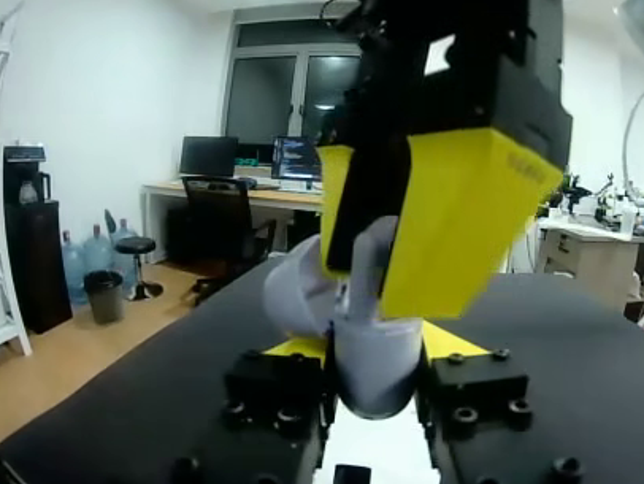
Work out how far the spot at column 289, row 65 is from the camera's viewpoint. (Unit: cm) 299cm
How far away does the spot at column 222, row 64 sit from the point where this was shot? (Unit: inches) 122in
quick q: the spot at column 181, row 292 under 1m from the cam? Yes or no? no
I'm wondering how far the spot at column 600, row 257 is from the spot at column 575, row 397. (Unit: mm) 1357mm
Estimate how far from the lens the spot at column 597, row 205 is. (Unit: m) 1.90m
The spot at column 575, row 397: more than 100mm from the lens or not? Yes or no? yes
